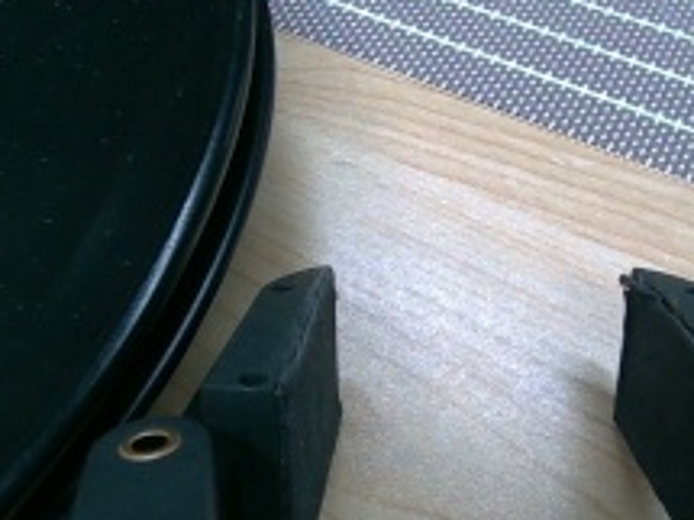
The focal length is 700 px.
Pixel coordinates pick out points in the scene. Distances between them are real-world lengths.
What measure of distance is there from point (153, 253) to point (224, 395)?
2.6 centimetres

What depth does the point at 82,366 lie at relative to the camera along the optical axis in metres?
0.08

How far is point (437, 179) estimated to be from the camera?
5.19 inches

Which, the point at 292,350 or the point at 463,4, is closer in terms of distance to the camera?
the point at 292,350

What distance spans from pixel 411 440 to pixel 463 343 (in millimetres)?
18

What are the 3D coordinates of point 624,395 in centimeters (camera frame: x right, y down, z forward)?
(4.1, 2.0, 10.0)

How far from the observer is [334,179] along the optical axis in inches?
5.27

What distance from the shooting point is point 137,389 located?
0.09 meters

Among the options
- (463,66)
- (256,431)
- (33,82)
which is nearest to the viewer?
(256,431)

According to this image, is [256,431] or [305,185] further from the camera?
[305,185]

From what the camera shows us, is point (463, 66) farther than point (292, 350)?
Yes

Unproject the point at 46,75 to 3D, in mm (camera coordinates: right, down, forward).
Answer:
(-49, -30, 123)

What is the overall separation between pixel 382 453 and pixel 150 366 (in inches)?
1.49

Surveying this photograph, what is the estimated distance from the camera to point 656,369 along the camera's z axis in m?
0.08

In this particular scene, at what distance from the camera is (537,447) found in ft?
0.34

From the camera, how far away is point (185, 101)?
0.333 feet

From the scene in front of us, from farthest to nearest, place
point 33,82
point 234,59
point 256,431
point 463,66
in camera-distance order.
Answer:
point 463,66 → point 33,82 → point 234,59 → point 256,431

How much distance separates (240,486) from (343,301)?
5.3 centimetres

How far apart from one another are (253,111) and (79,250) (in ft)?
0.10

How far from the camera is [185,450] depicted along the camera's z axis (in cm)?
6.5

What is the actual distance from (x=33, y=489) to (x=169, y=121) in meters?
0.05

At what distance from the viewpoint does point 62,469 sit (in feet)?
0.24

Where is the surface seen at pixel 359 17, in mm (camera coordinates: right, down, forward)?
(3, -53, 157)
